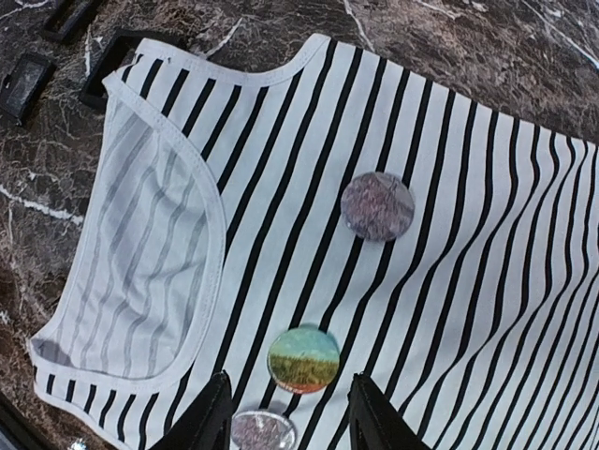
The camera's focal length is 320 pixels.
claw alignment to the round pinkish-grey brooch at x=377, y=202 (m): 0.05 to the right, then 0.02 up
TCP lateral offset to the garment at x=217, y=246 (m): 0.05 to the left
the round pinkish-grey brooch at x=377, y=202 ahead of fingertips along the approach axis (m): 0.11
